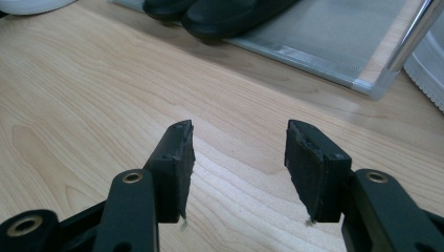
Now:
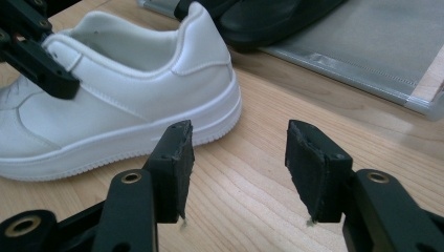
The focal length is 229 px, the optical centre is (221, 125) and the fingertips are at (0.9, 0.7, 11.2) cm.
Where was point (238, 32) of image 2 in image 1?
[204, 24]
